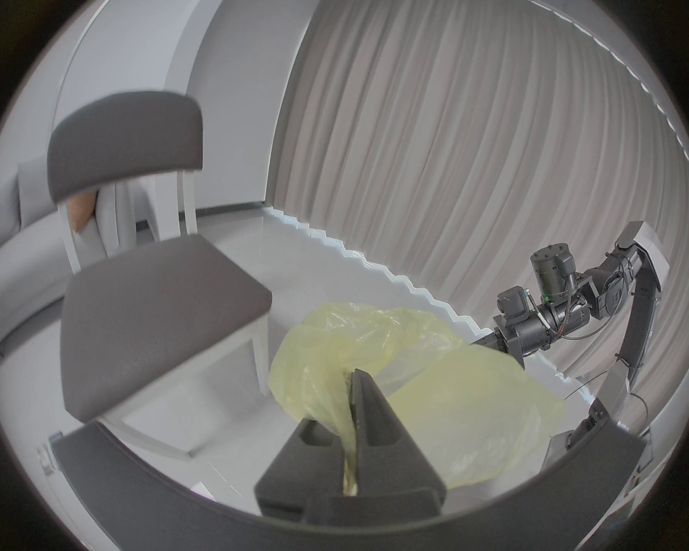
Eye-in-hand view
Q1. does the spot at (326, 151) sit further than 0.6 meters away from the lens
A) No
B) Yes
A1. B

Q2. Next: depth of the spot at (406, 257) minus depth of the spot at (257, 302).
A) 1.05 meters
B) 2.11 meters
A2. A

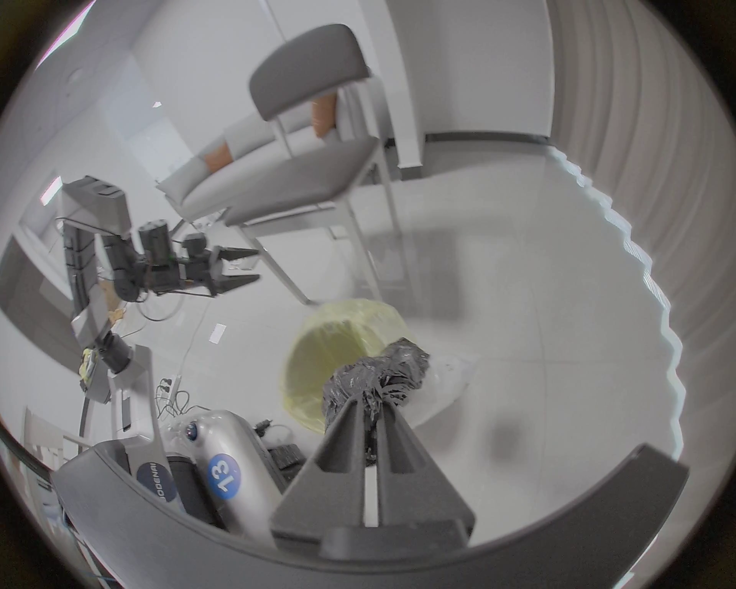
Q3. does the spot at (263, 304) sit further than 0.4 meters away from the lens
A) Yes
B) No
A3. A

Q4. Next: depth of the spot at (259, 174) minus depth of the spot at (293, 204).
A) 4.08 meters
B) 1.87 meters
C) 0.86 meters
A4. C

